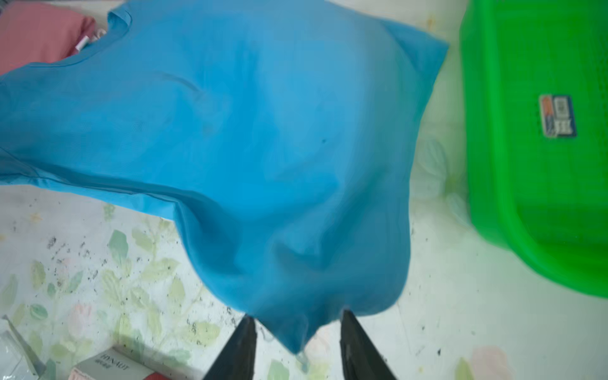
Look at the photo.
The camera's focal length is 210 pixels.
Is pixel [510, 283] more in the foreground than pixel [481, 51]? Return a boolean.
False
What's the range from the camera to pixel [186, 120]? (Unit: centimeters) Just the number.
29.7
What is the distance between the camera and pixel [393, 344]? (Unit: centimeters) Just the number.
24.2
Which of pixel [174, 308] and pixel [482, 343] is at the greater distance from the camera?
pixel [174, 308]
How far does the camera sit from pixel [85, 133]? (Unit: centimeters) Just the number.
30.4
